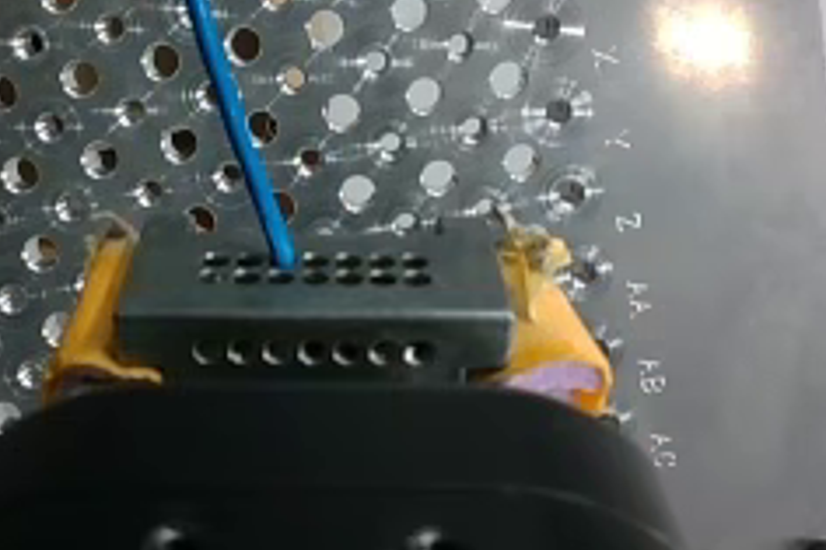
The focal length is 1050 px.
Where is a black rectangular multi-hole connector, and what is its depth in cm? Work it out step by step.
Pixel: (390, 306)
Edges: (120, 301), (505, 301)
Size in pixels = 505 − 120 = 385 px
Real size ≈ 4.1 cm
Distance = focal length × real size ÷ size in pixels = 1050 × 4.1 ÷ 385 = 11.2 cm
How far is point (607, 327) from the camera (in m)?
0.28
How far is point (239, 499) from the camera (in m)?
0.08
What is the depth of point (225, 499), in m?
0.08
